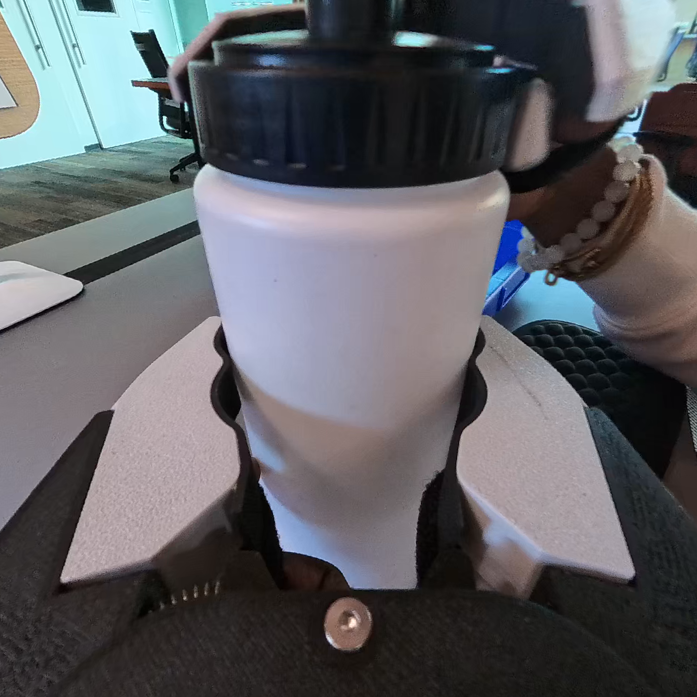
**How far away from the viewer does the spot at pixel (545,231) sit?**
Around 20.1 centimetres.

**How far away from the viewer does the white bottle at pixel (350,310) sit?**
Around 7.5 centimetres.

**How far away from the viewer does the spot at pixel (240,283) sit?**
Around 7.9 centimetres.

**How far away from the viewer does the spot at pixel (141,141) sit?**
Around 475.3 centimetres.

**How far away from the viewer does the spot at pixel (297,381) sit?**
Around 8.8 centimetres.

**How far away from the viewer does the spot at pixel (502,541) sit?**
Around 6.5 centimetres.

